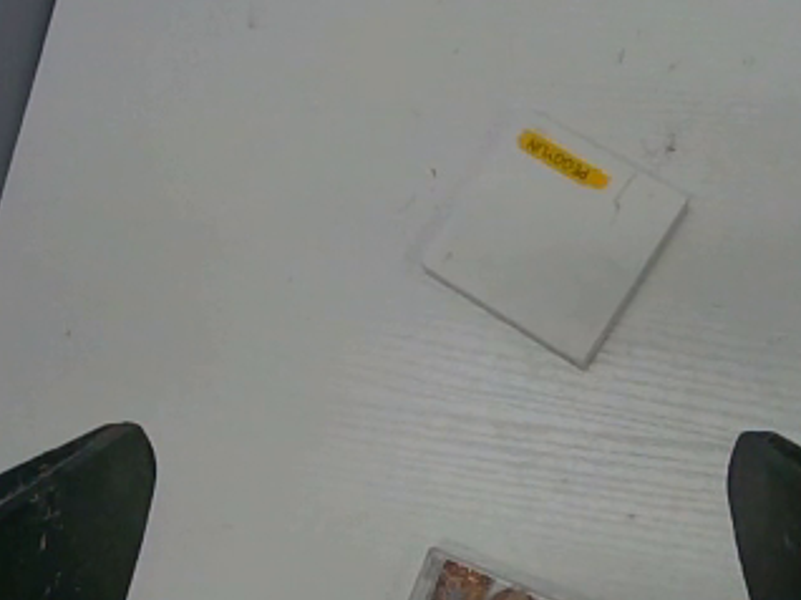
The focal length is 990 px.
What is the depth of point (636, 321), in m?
0.377
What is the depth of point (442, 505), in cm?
37.4
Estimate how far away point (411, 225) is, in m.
0.401
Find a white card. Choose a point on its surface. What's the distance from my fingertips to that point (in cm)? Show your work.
Where the fingertips would meet: at (439, 448), depth ~ 14.9 cm
White card: at (555, 233), depth ~ 38.2 cm
Ahead = object depth - fingertip depth = 38.2 - 14.9 = 23.3 cm
Right of the fingertips ~ 3.6 cm
Down from the fingertips ~ -5.7 cm
Straight-line distance = sqrt(ahead**2 + right**2 + down**2) = sqrt(23.3**2 + 3.6**2 + (-5.7)**2) = 24.3 cm
